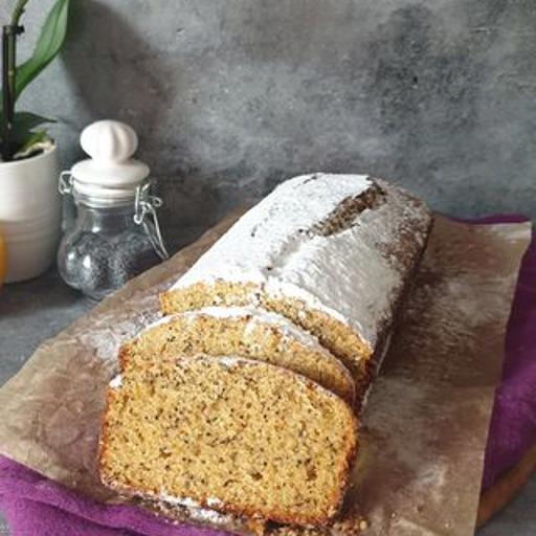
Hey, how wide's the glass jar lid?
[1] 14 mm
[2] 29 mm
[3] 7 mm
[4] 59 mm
[4]
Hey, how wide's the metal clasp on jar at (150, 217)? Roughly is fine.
16 mm
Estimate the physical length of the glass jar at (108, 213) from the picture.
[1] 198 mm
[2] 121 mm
[2]
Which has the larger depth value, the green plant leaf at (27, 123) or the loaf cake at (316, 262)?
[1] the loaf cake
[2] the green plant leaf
[2]
